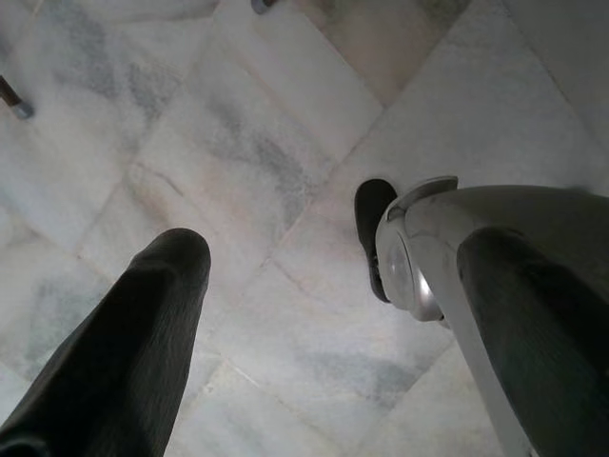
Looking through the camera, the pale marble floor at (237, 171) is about 614 millimeters away.
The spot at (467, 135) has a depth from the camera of 581 millimeters.
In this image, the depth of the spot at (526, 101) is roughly 572 millimeters.
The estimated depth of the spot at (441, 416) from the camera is 632 millimeters.
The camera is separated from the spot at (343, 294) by 622 millimeters.
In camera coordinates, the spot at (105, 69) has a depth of 616 millimeters.
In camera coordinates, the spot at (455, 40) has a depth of 573 millimeters.
